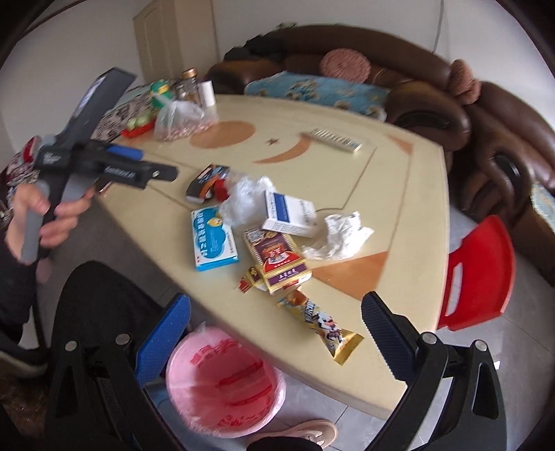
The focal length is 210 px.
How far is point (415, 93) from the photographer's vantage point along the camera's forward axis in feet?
2.353

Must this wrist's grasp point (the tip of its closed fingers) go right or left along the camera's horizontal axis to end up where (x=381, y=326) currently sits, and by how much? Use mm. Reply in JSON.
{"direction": "right", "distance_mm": 51}

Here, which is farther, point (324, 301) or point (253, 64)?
point (253, 64)

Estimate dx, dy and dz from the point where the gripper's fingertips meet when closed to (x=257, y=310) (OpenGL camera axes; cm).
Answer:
(-2.3, -6.1, -13.2)

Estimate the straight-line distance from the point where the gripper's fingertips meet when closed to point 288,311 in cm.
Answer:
14.4

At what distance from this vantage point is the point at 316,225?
1.030ft

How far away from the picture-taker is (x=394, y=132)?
57.6cm

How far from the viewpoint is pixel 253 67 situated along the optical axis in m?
1.257

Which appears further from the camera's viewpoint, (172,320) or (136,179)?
(136,179)

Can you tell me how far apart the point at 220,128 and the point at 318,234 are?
1.723ft

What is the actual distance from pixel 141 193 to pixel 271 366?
0.500 m

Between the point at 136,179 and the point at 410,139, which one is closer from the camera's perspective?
the point at 136,179

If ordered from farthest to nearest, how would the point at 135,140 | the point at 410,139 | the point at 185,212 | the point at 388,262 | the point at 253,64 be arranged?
the point at 253,64
the point at 135,140
the point at 410,139
the point at 185,212
the point at 388,262

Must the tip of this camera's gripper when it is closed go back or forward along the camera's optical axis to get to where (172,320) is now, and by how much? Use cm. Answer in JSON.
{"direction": "back", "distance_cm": 3.8}

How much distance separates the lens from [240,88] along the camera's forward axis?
1.302 metres

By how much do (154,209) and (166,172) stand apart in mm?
234

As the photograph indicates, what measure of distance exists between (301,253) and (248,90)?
145.3cm

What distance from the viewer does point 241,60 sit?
4.075 feet

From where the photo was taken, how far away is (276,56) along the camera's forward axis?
1.345 metres

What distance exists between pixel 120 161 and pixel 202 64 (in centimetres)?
292.1

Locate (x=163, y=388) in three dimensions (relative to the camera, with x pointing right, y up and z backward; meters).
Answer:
(-0.340, -0.467, -0.455)

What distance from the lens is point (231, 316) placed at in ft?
0.842

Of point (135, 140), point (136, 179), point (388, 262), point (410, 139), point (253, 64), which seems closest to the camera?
point (136, 179)

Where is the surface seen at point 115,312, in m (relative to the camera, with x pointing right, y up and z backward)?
(-0.292, -0.143, -0.291)

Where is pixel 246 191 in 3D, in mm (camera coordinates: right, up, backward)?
(-41, 63, -307)

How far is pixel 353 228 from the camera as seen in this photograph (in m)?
0.277

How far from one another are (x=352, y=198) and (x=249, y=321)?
28.0 cm
